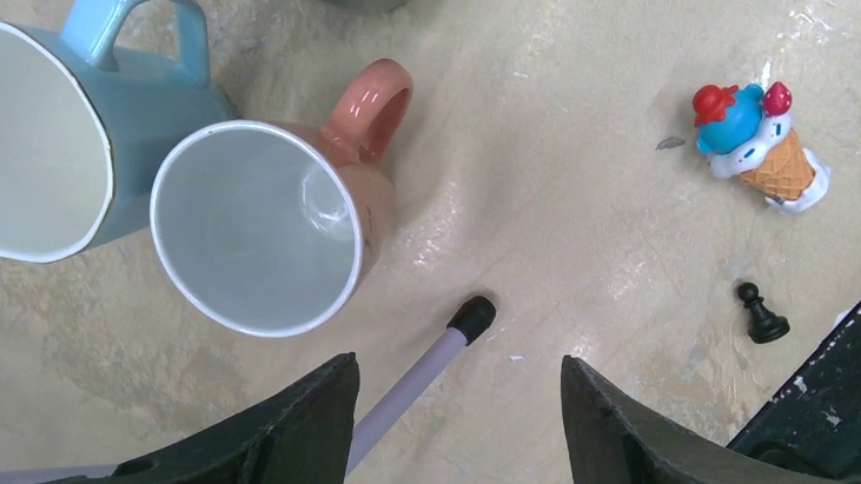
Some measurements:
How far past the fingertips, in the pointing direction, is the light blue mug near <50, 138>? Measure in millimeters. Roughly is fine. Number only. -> 87
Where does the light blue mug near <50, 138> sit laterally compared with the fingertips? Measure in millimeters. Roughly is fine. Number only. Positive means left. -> +157
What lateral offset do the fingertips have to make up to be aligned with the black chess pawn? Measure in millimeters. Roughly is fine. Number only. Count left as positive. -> -157
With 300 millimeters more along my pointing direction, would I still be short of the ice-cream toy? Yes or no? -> No
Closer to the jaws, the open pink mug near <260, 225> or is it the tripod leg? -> tripod leg
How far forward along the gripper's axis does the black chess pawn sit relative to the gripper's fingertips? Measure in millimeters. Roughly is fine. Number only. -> 87
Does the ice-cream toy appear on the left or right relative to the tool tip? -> right
